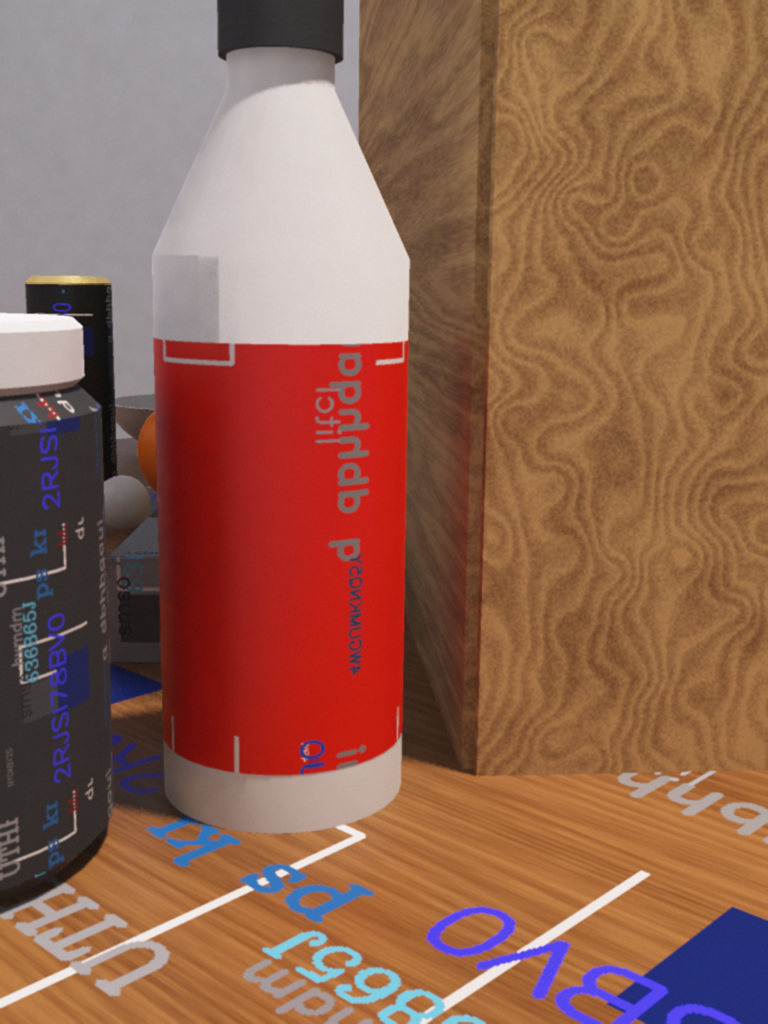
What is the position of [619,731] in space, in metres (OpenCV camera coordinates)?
(0.064, 0.060, 0.323)

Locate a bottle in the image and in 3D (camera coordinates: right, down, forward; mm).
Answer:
[281,447], at (-23, -15, 270)

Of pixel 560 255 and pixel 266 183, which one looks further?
pixel 560 255

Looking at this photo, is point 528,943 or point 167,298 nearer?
point 528,943

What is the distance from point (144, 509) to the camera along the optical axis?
2.067 feet

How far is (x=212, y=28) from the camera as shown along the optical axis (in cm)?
398.9

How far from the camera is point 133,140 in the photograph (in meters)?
4.097

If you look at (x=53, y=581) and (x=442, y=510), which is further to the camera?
(x=442, y=510)

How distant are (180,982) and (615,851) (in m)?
0.109

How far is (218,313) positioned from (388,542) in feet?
0.226

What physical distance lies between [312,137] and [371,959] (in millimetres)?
179

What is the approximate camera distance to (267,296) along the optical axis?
0.263m

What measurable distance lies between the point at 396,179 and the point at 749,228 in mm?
240

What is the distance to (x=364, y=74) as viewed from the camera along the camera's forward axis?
71.5 centimetres

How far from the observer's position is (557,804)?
306 millimetres

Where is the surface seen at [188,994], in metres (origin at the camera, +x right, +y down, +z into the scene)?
(-0.037, 0.091, 0.222)

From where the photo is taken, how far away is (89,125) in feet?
13.482

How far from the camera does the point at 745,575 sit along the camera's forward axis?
31.8cm
